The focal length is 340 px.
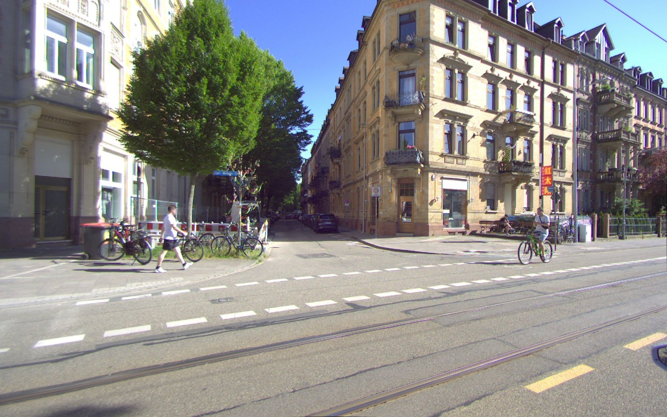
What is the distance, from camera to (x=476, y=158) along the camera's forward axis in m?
24.8

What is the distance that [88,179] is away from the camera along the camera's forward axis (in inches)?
565

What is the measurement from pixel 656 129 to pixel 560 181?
23411 millimetres

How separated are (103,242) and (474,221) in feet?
72.4

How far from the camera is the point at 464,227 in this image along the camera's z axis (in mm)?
23930

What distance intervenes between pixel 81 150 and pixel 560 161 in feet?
114

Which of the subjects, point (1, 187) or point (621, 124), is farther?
point (621, 124)

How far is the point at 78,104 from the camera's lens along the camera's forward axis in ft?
42.4

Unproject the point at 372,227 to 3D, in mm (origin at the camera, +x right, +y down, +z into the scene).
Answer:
(2693, 1158, 25562)

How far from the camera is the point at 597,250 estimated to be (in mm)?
14002

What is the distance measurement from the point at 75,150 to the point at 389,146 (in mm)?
16477

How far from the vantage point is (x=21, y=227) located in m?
12.3

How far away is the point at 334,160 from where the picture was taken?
46823mm

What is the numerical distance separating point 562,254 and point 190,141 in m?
14.4

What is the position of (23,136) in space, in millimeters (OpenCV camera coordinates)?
(-11067, -2522, 12099)

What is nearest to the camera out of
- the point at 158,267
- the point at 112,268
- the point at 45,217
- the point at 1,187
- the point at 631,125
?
the point at 112,268

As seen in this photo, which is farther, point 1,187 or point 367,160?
point 367,160

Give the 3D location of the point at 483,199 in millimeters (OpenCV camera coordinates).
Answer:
(10921, -807, 25359)

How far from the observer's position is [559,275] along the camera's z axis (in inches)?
320

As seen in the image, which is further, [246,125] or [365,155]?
[365,155]

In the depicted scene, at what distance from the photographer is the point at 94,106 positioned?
44.2ft

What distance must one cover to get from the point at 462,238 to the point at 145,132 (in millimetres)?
14864

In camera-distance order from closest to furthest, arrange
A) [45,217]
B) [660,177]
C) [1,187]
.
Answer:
[1,187] < [45,217] < [660,177]
